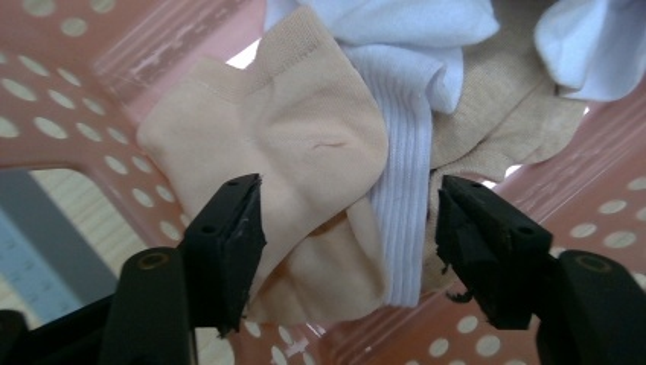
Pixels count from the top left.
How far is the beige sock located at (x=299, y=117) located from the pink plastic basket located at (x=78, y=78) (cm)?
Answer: 9.6 cm
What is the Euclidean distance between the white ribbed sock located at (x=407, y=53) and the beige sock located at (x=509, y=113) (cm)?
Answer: 5.4 cm
